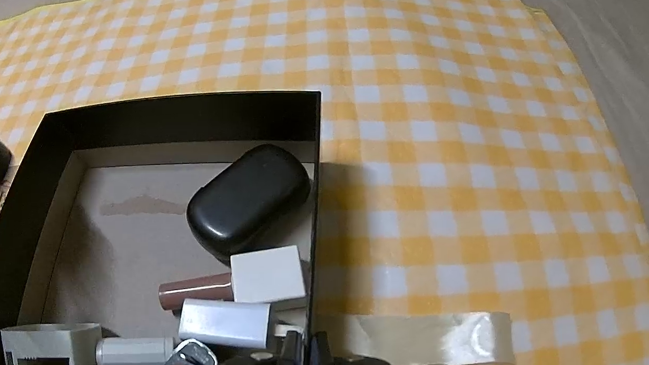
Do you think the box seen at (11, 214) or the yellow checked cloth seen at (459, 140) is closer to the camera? the box
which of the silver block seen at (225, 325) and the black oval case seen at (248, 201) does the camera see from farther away the black oval case
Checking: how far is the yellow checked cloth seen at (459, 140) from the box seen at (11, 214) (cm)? 32.0 centimetres
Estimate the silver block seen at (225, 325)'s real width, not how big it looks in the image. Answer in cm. 2.2 centimetres
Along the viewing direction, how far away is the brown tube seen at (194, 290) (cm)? 21.6 centimetres
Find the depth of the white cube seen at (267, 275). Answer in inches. 8.4 inches
